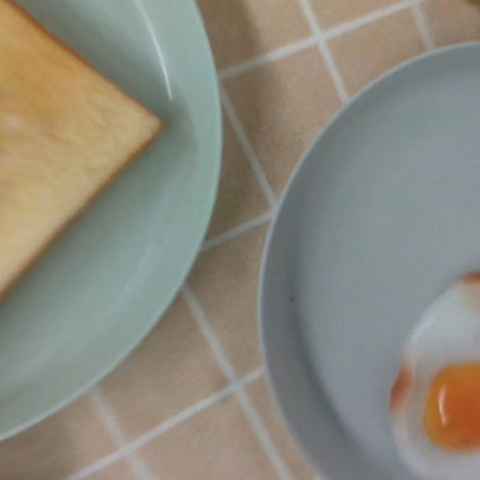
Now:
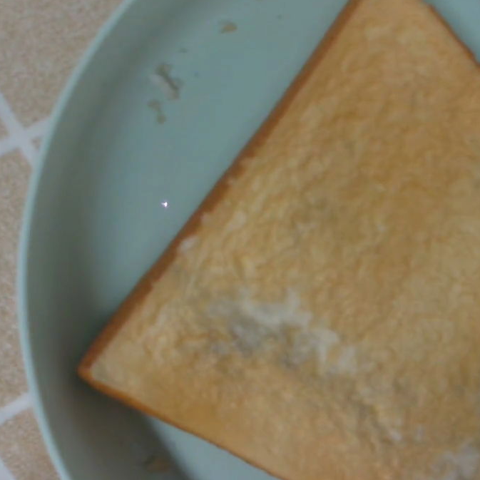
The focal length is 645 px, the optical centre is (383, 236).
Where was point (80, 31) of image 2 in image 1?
out of view
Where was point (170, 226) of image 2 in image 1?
out of view
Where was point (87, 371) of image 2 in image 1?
out of view
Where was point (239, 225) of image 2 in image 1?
out of view
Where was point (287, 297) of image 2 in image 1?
out of view
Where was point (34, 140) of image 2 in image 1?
out of view
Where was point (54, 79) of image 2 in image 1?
out of view
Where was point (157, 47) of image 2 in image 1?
out of view
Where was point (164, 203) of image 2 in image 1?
out of view
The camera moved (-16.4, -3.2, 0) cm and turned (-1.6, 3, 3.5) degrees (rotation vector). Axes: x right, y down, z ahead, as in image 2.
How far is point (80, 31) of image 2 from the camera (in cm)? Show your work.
Same point in image 1: out of view, so can't triangulate
Depth by eye: about 14.7 cm
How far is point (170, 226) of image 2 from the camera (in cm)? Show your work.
Same point in image 1: out of view, so can't triangulate
Depth by eye: about 15.4 cm
